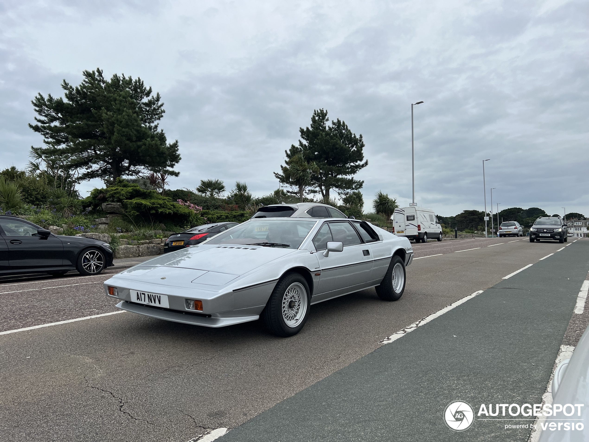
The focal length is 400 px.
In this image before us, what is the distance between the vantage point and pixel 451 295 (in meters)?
6.65

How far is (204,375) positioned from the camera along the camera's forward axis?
3225mm

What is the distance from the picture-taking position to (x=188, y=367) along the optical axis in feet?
11.1

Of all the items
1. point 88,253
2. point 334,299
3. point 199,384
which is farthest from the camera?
point 88,253

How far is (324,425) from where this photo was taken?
2.46 meters

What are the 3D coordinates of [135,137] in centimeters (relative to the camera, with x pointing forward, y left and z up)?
(2627, 1050, 552)

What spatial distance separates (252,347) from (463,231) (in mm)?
67657

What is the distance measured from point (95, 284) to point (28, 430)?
5938mm

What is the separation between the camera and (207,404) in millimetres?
2746

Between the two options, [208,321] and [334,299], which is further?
[334,299]

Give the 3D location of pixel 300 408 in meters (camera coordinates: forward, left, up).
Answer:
(2.69, -0.04, -1.27)

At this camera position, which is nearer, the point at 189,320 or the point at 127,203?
the point at 189,320

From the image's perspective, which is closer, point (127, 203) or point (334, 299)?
point (334, 299)

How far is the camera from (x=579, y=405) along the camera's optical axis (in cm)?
123

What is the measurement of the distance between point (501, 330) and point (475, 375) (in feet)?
5.32

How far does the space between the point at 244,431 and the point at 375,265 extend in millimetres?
3767

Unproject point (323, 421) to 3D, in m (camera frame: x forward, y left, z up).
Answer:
(2.50, -0.18, -1.27)

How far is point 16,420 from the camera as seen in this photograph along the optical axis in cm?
250

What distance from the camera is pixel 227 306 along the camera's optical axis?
3.61 metres

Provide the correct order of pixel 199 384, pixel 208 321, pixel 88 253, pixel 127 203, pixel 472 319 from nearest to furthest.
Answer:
pixel 199 384 → pixel 208 321 → pixel 472 319 → pixel 88 253 → pixel 127 203

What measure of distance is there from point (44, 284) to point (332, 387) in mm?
7308

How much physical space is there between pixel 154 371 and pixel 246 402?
3.18ft

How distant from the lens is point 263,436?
7.68 feet
